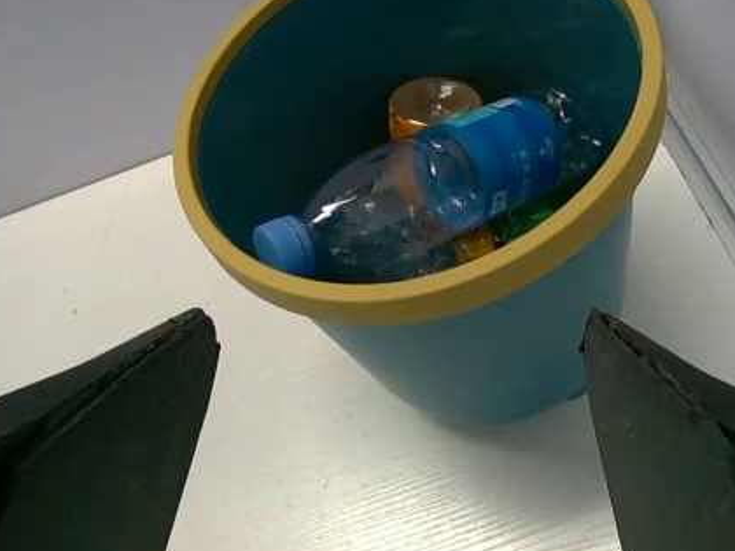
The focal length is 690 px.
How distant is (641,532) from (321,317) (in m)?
0.200

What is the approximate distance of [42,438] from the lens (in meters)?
0.089

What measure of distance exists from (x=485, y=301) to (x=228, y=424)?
1.230 ft

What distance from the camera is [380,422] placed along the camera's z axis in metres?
0.548

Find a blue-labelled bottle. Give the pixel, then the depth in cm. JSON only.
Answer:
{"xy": [436, 186], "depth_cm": 36.6}

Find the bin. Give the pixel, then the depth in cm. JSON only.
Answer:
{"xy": [471, 368], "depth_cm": 36.9}

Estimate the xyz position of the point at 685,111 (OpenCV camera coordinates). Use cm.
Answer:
(29.9, -15.5, 61.6)

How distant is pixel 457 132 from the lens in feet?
1.220

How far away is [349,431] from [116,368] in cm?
45.6

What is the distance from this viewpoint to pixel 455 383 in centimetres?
39.2

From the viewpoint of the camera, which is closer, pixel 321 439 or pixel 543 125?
pixel 543 125

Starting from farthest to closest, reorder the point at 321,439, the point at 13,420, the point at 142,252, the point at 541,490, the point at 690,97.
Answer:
1. the point at 142,252
2. the point at 690,97
3. the point at 321,439
4. the point at 541,490
5. the point at 13,420

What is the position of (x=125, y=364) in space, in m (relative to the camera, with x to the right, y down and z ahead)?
(-0.038, 0.014, 0.113)

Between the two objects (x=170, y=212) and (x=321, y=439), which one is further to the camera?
(x=170, y=212)

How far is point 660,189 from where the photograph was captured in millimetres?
576

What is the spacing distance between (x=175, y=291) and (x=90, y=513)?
1.979ft

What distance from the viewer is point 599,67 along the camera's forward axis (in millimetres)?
375

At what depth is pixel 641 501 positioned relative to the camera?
0.108 meters

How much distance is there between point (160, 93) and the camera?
28.36 inches
